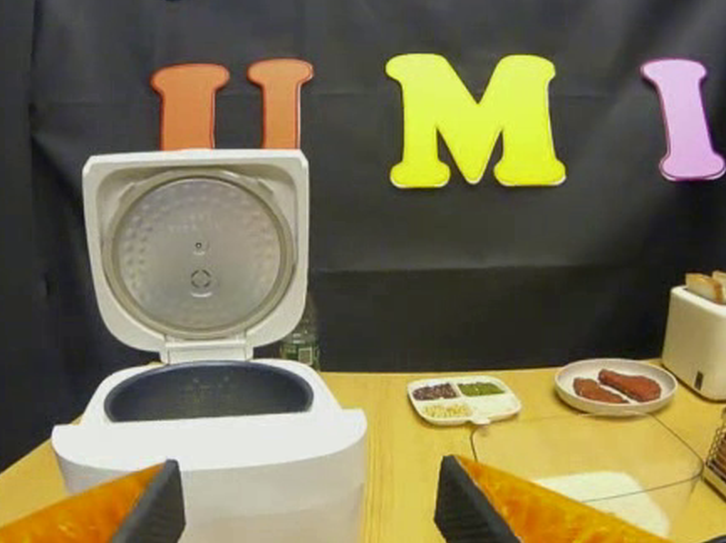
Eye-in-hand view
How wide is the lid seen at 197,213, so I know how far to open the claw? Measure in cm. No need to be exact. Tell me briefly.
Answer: roughly 22 cm
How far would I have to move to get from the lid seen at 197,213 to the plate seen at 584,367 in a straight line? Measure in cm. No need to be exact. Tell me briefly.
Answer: Roughly 66 cm in a straight line.
